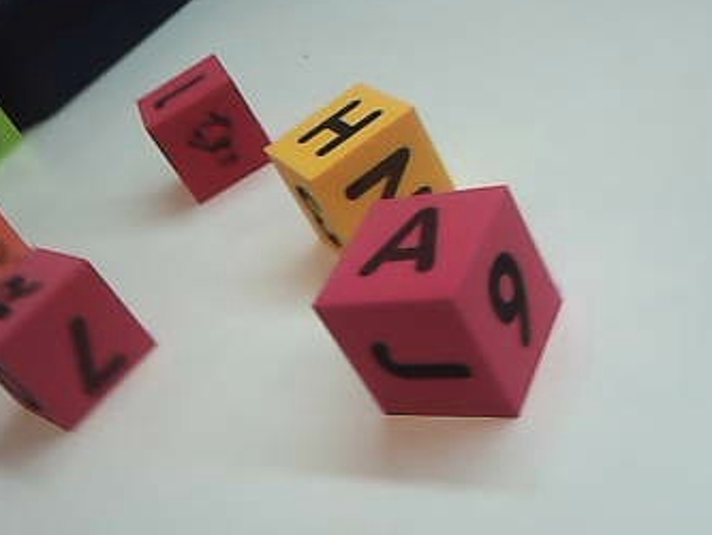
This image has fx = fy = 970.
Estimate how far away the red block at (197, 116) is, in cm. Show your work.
Physical size ≈ 6.3 cm
Endpoints: (174, 79), (237, 181)
Apparent size = √((237 − 174)² + (181 − 79)²) = 120 px
Depth = focal length × physical size / apparent size = 970 × 6.3 / 120 = 50.9 cm
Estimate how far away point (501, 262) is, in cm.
29.0
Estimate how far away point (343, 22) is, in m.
0.639
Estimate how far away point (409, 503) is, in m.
0.285
